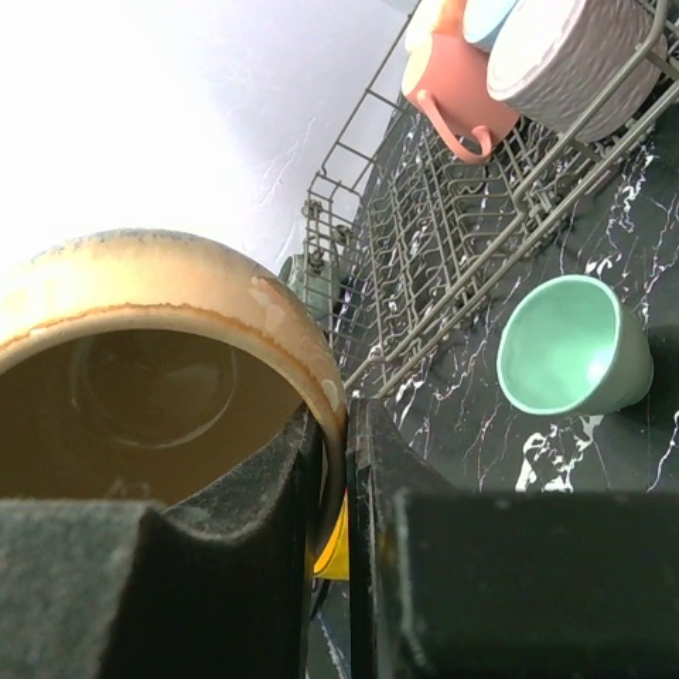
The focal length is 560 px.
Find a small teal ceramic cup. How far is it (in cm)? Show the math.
Position in the image: (575, 357)
Edges: (500, 347), (647, 342)
Apparent span = sqrt((647 - 500)**2 + (347 - 342)**2) = 147 px
Physical span ~ 9.1 cm
Distance from the camera = focal length * physical span / apparent span = 560 * 9.1 / 147 = 34.7 cm
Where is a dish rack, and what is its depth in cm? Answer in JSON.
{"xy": [440, 227], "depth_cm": 61.6}
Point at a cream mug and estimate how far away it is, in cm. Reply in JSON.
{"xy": [135, 361], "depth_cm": 16.6}
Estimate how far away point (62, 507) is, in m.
0.033
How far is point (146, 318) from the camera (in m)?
0.103
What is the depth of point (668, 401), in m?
0.315
